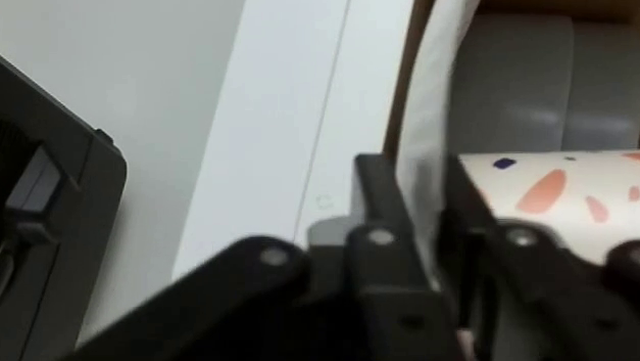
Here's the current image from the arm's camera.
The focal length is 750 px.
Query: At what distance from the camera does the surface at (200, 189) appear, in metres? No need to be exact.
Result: Estimated at 0.21 metres.
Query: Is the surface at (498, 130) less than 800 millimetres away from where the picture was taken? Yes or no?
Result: Yes.
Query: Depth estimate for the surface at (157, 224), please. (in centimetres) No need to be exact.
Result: Close to 57 centimetres.
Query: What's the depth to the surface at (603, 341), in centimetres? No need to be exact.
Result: Roughly 10 centimetres.
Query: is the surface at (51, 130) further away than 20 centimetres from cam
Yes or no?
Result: Yes.
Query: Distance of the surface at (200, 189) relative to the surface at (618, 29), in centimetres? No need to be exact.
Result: About 26 centimetres, straight-line.
